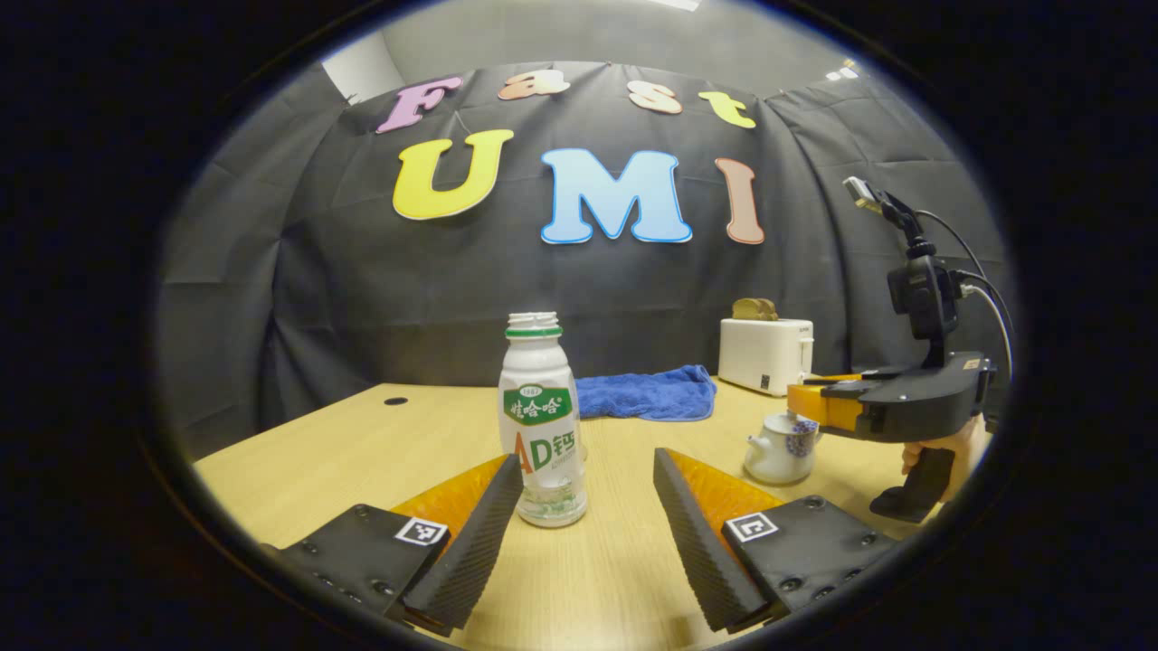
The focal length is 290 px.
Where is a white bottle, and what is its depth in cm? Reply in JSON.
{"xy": [541, 425], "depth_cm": 18.9}
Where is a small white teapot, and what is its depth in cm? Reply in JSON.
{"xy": [778, 448], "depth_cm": 22.4}
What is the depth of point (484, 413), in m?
0.523
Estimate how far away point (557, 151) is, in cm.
65.5
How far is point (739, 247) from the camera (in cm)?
69.5
